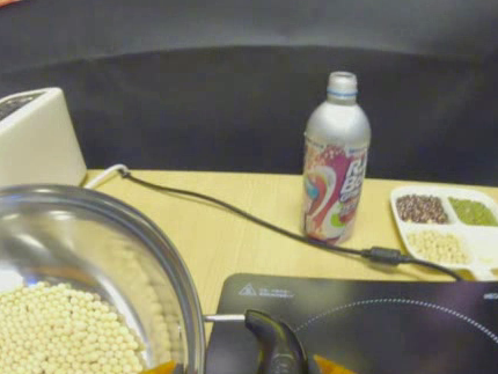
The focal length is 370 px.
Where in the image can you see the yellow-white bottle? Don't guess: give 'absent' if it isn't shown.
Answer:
absent
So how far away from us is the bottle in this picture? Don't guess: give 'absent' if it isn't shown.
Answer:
Along the camera's viewing axis, the bottle is 0.344 m out.
